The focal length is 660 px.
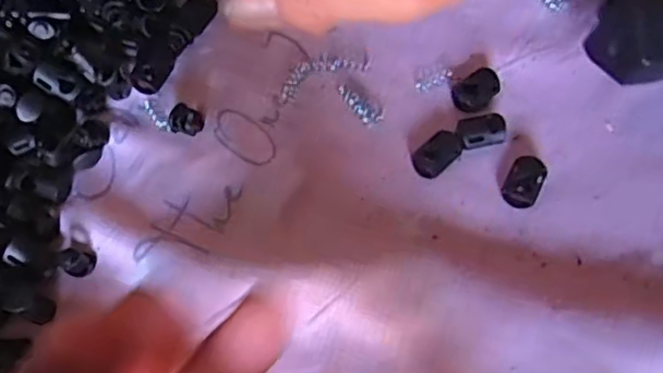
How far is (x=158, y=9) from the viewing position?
1.001 feet

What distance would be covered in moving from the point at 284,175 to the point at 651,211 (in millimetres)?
152

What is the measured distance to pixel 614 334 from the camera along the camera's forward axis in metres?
0.23

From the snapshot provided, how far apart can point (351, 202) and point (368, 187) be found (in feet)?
0.03

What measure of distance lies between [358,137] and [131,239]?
10.4 cm

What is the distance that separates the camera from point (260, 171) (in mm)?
282

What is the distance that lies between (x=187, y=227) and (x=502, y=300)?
0.13 m

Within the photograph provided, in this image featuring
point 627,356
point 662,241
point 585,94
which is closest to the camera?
point 627,356

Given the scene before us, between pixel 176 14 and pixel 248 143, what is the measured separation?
7.5cm

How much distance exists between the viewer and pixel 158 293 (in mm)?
254

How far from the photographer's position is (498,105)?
0.951 ft

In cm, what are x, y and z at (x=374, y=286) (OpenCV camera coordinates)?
(1.6, 3.7, 24.6)

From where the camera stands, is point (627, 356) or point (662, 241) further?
point (662, 241)

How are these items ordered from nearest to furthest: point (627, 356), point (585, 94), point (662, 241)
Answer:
point (627, 356) < point (662, 241) < point (585, 94)

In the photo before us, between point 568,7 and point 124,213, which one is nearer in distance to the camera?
point 124,213

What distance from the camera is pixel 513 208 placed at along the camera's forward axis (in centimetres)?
26.9

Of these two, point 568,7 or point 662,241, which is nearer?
point 662,241

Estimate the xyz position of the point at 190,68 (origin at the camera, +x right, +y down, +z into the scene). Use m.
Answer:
(-0.065, -0.055, 0.304)

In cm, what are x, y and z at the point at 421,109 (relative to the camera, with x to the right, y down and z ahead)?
(4.0, -3.4, 29.3)

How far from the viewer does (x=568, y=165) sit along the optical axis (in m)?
0.28

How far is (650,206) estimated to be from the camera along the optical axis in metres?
0.27

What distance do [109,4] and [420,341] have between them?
201 millimetres

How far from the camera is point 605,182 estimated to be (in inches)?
10.74
